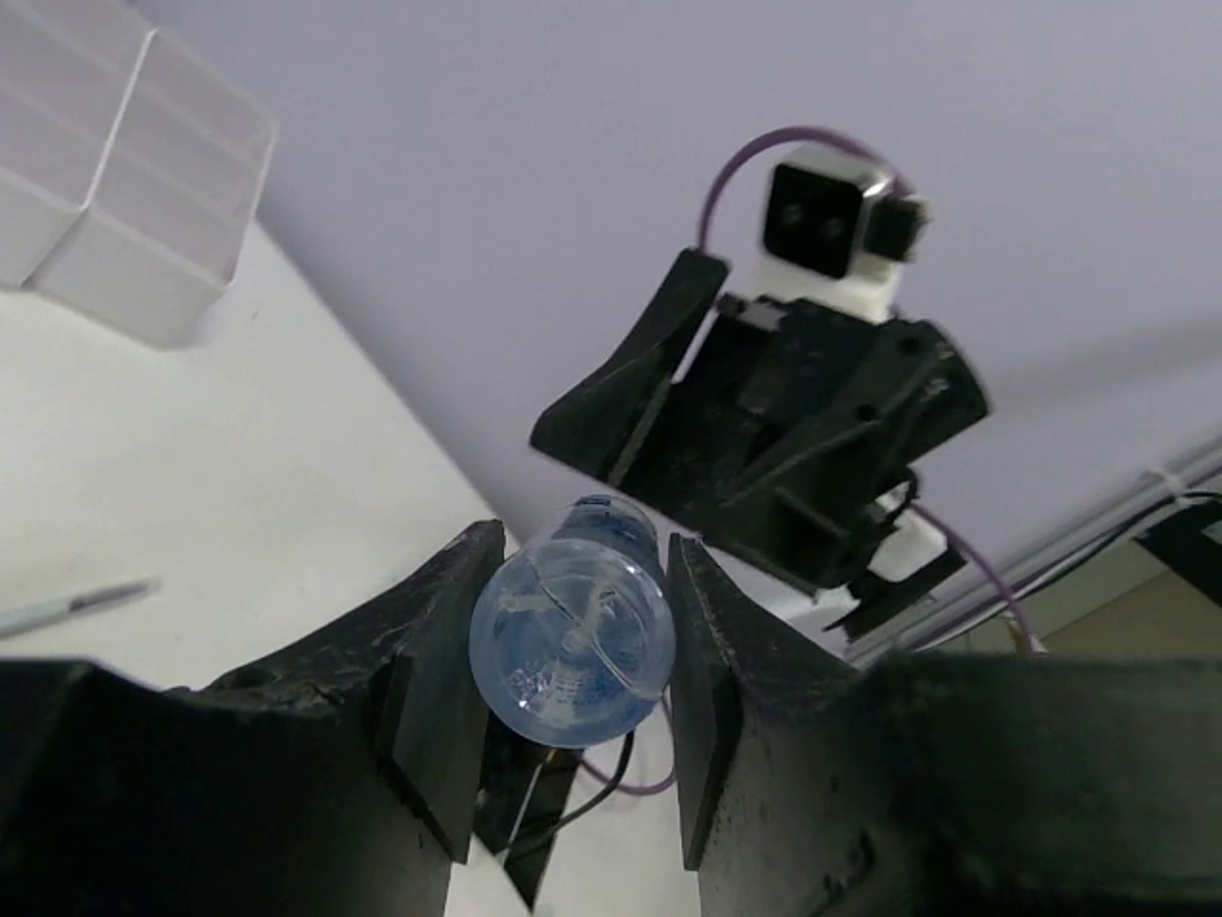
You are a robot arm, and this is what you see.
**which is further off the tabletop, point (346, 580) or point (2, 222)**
It's point (2, 222).

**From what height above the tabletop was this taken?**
The camera is at 33.1 centimetres.

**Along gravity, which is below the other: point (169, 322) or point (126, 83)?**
Point (169, 322) is lower.

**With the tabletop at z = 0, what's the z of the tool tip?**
The drop is 27.7 centimetres.

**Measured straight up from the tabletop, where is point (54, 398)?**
Its height is 0.0 centimetres.

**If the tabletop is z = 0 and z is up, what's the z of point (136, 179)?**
It's 8.1 centimetres up.

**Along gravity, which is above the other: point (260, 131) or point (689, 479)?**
It's point (689, 479).

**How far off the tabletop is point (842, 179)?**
Its height is 38.7 centimetres.

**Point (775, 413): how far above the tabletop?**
It's 31.6 centimetres up.

